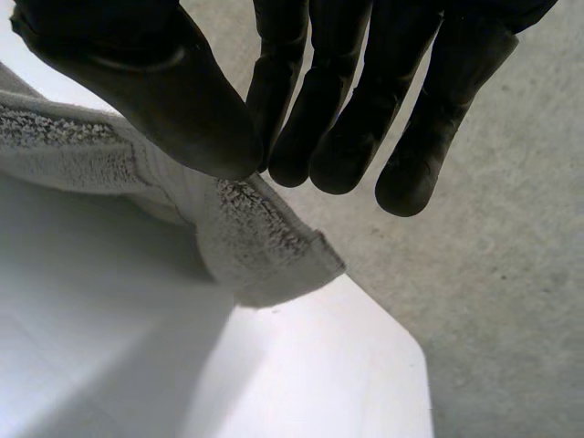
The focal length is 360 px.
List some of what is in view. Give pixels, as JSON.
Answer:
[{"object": "towel", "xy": [247, 238]}]

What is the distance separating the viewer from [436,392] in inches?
29.62

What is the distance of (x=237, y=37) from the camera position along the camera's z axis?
28.42 inches

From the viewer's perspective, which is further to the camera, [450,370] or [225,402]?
[450,370]

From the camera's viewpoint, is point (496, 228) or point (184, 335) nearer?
point (184, 335)

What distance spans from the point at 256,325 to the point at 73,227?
0.749 feet

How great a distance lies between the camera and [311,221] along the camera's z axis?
2.485 ft

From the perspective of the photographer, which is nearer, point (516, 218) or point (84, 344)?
point (84, 344)

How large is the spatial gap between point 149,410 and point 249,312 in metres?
0.18

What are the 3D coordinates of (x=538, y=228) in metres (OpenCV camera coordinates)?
(0.445, 0.022, 0.633)

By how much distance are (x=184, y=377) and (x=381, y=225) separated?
502 millimetres

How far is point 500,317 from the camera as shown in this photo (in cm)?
68.5

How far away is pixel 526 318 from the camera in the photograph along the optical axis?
67.1cm

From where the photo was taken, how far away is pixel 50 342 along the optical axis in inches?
10.44

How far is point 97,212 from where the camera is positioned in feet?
1.30

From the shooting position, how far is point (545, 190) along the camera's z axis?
61.8cm

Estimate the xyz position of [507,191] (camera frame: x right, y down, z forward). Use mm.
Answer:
(390, -44, 636)

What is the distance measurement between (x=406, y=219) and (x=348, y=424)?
404 mm
